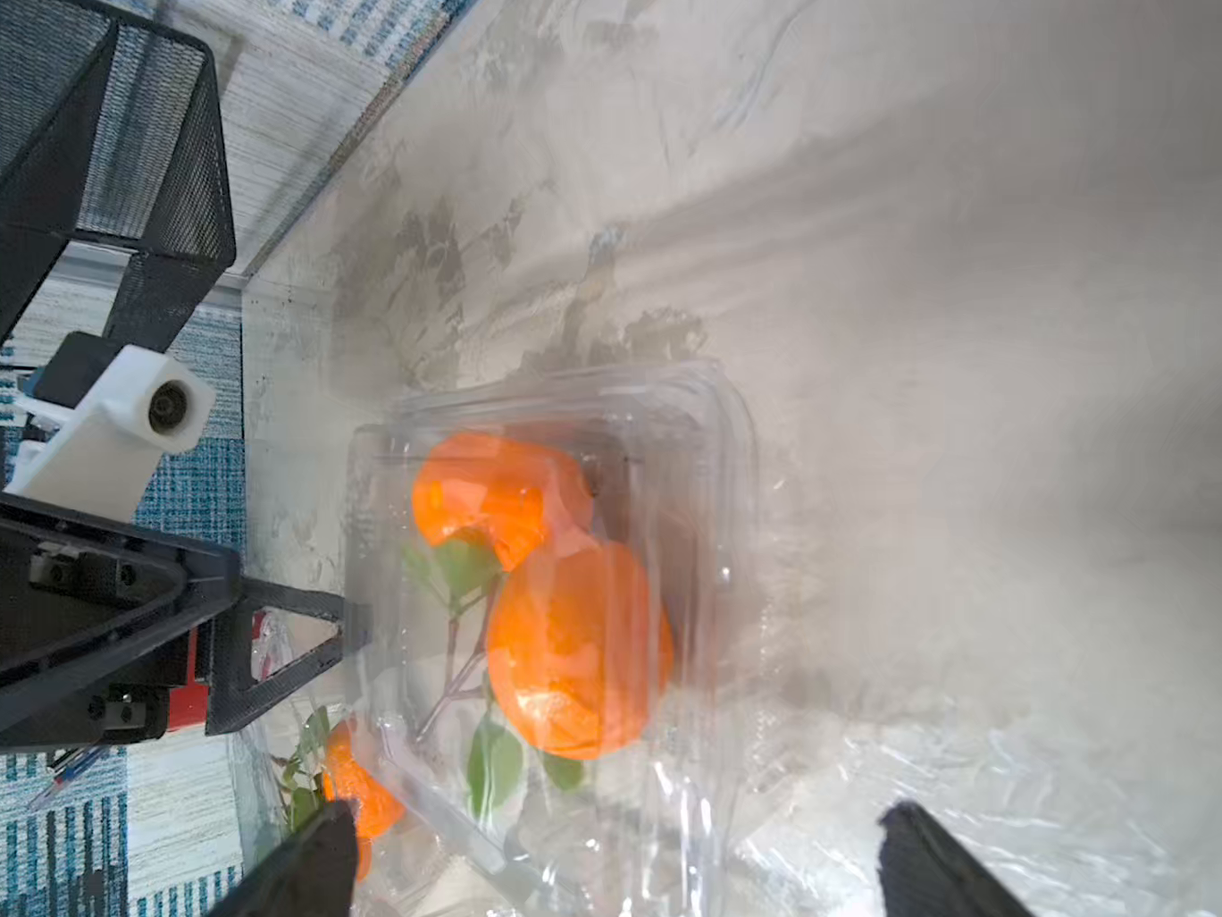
<question>i wonder if the orange at (580, 668) is wider than 4 cm</question>
<answer>Yes.</answer>
<question>Depth of the orange at (580, 668) from the viewer in centimetres?</question>
<answer>About 18.4 cm.</answer>
